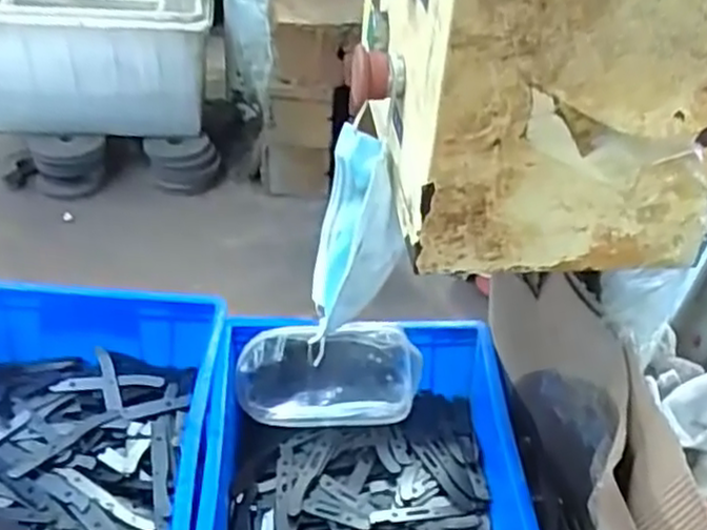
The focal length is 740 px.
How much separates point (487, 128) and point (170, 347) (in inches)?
22.32

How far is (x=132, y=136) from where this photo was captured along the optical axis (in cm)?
217.8

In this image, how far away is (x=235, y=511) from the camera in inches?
28.79

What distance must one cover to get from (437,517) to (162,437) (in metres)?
0.303

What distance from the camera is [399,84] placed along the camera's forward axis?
49.8cm

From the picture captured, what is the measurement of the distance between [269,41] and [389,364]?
163.2cm

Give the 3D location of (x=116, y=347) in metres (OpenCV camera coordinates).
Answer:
(-0.275, 0.097, 0.868)

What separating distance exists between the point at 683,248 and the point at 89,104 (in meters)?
1.823

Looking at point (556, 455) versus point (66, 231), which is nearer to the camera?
point (556, 455)

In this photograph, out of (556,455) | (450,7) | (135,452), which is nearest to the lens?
(450,7)

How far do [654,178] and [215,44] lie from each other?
2442 millimetres

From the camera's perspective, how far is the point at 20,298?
0.828m

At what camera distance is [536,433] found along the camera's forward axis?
758 mm

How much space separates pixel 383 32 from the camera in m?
0.548

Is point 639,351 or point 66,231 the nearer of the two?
point 639,351

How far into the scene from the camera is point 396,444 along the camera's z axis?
795 mm

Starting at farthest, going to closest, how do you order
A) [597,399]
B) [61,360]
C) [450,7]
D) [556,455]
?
[61,360] > [556,455] > [597,399] > [450,7]

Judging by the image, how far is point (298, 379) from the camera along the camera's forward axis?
2.637 feet

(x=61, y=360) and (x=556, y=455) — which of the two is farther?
(x=61, y=360)

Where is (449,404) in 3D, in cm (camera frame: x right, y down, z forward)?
(11.1, 16.1, 84.6)

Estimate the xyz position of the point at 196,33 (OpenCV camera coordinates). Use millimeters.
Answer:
(-405, -596, 2000)

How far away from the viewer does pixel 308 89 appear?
1.997 m

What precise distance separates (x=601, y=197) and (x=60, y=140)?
1906 millimetres
